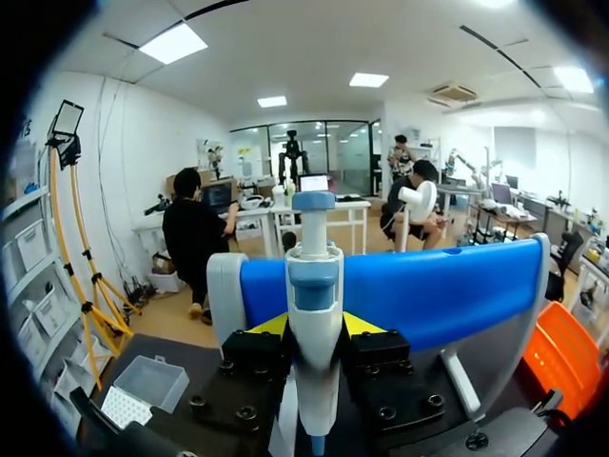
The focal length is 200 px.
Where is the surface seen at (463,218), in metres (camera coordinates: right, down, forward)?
(3.074, -0.409, 3.320)

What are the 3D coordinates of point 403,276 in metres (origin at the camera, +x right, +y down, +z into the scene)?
(0.050, 0.021, 0.104)

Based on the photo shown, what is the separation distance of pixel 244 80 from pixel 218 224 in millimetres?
2781

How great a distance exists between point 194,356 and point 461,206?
4.496m

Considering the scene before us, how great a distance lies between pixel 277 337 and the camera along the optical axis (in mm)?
81

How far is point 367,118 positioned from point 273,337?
6118 millimetres

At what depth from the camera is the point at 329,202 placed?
0.085 m

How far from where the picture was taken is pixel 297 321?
0.281 feet

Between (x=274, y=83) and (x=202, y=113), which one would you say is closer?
(x=274, y=83)

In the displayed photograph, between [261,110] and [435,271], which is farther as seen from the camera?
[261,110]

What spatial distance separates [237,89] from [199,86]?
0.768 metres

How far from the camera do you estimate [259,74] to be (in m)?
2.298

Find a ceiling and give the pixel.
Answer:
[284, 57]

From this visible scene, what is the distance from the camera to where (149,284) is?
1.725m

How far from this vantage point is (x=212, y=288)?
102mm

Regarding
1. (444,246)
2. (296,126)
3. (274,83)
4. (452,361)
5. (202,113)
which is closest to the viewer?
(452,361)

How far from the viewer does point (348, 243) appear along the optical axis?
2.795 m

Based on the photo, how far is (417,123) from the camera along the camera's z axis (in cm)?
370.1
